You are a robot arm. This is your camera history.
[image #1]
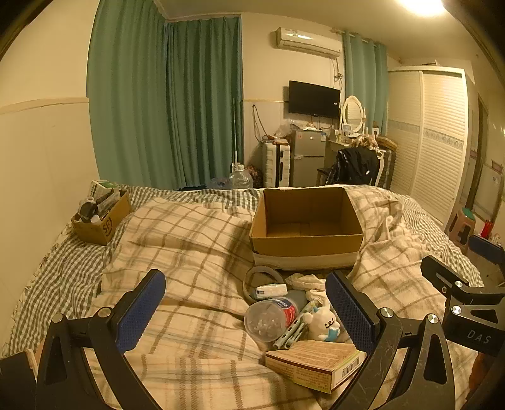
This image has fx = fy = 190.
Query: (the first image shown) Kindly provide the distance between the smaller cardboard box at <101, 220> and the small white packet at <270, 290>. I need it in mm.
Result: 535 mm.
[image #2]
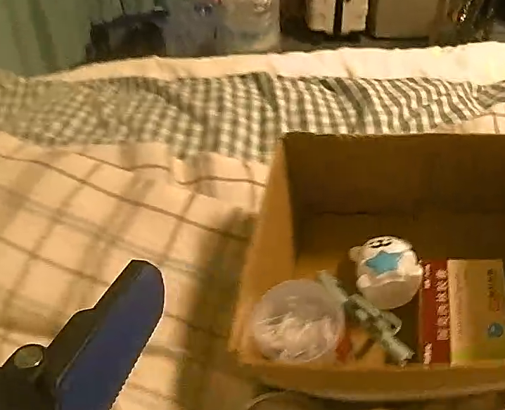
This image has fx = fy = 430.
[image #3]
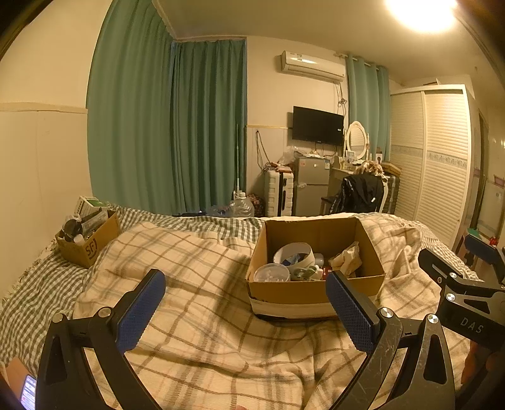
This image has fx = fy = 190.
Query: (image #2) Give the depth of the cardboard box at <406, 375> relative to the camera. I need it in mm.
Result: 225 mm.
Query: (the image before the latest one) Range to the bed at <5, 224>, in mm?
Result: 342 mm.
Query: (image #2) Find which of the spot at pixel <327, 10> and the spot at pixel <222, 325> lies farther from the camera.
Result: The spot at pixel <327, 10>.
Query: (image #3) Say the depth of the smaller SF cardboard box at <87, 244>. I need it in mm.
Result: 408 mm.
